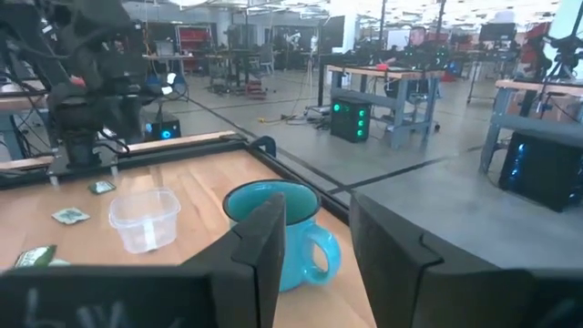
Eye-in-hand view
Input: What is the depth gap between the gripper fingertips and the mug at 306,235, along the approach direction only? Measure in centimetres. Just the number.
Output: 17.3
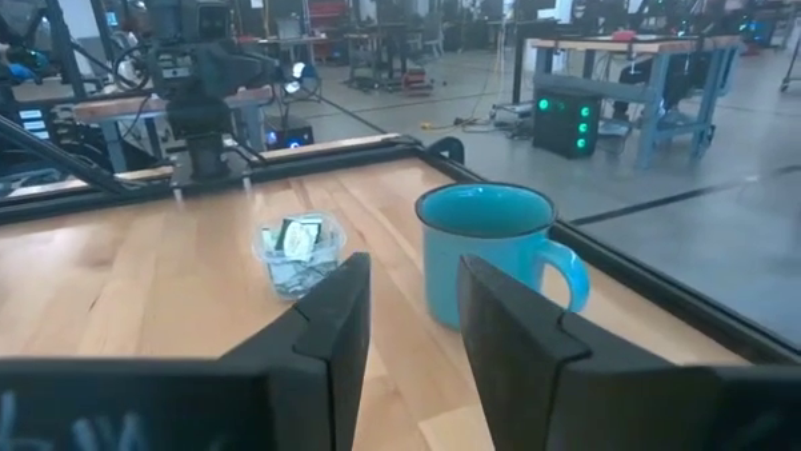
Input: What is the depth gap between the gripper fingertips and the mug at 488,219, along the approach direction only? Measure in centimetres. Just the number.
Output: 27.9
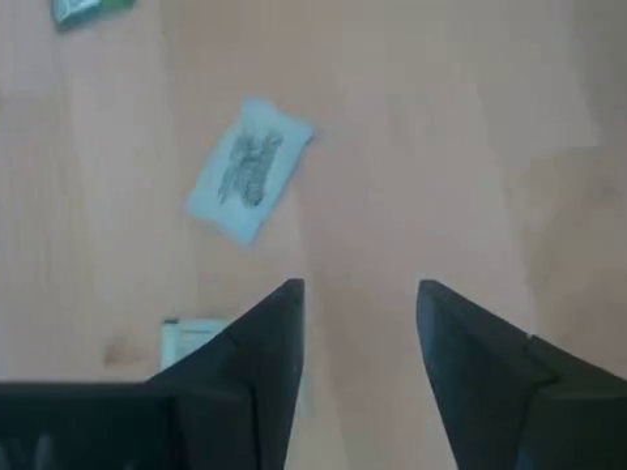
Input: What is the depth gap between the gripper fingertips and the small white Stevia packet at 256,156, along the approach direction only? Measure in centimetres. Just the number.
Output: 9.1
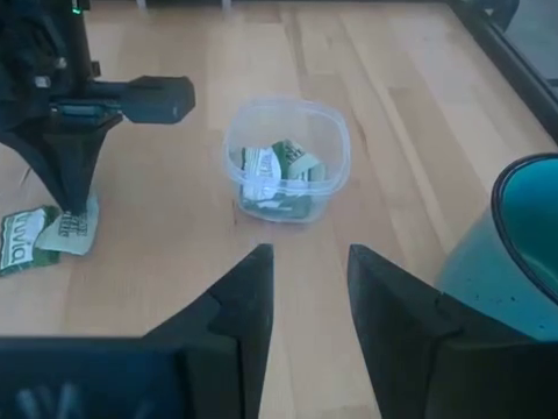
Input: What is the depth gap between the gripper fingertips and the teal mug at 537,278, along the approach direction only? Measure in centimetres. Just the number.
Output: 5.3
